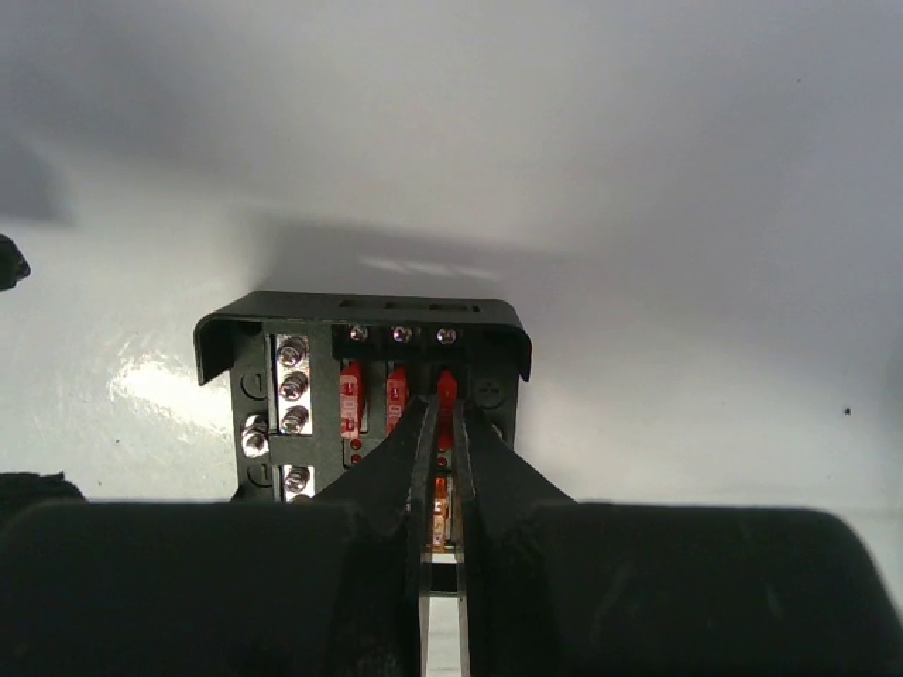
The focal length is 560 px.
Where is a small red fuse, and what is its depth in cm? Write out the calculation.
Location: (353, 377)
Endpoints: (352, 363), (352, 437)
Span in the image = 437 − 363 = 74 px
Physical span ≈ 2.1 cm
Depth = focal length × physical span ÷ span in the image = 560 × 2.1 ÷ 74 = 15.9 cm
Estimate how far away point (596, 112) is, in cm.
15.6
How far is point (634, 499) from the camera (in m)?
0.191
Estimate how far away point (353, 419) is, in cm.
15.2
